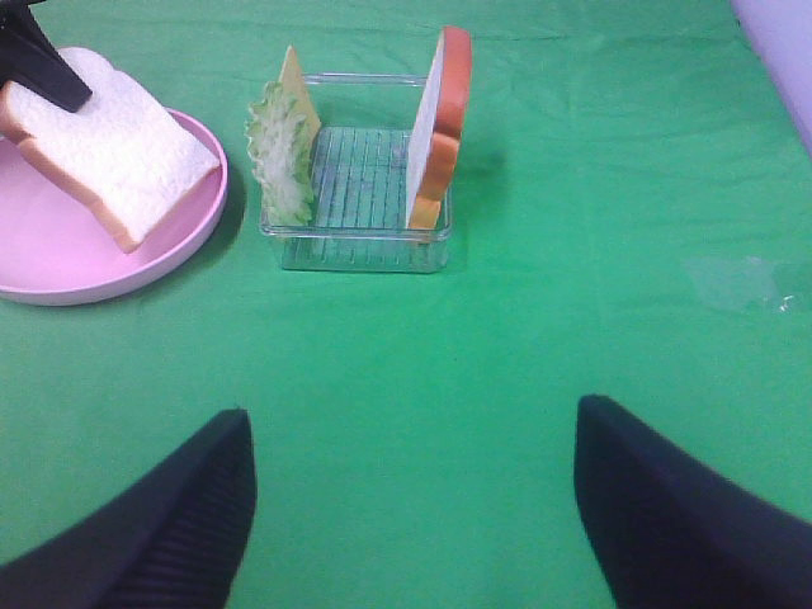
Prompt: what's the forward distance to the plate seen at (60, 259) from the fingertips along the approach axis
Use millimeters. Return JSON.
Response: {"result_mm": 340}

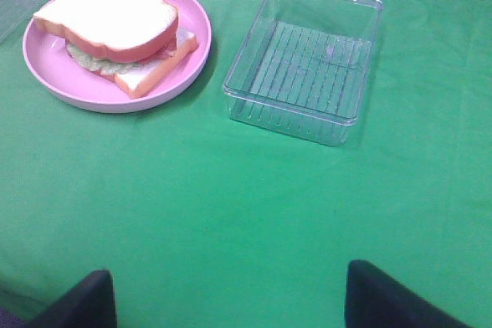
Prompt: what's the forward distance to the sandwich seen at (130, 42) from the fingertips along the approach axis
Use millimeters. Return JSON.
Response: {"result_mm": 358}

